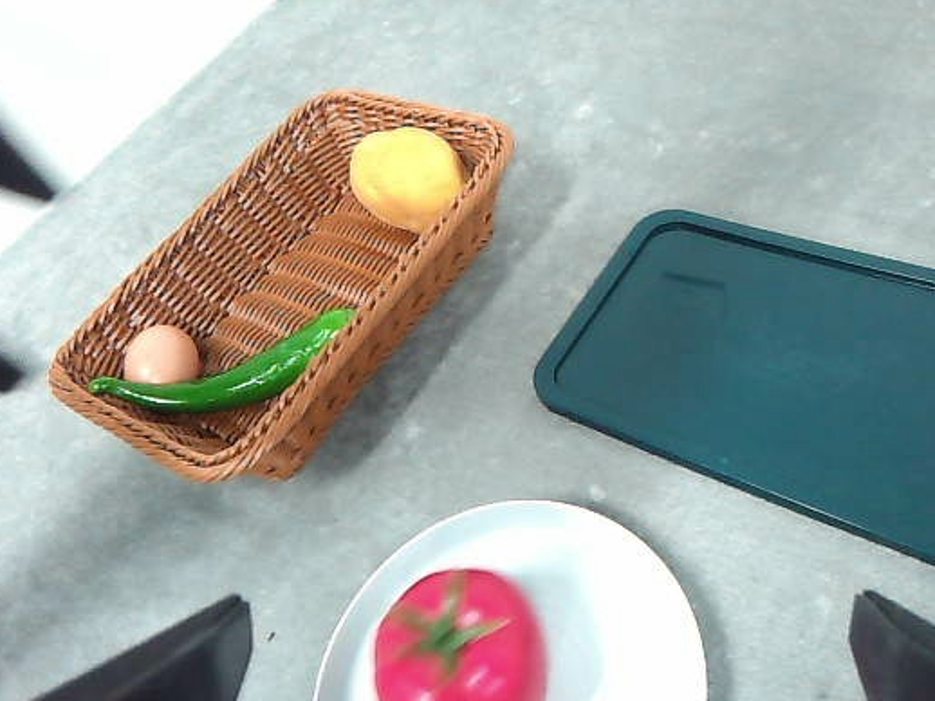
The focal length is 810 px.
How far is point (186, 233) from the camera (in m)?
0.548
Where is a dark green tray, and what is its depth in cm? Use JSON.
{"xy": [825, 380], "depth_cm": 43.1}
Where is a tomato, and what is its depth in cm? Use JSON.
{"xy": [459, 667], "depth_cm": 33.5}
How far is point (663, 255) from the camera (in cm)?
51.0
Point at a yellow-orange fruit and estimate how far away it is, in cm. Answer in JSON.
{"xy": [407, 174], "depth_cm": 51.3}
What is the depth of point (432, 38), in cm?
72.8
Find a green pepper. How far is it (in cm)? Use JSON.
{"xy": [231, 380], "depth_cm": 49.2}
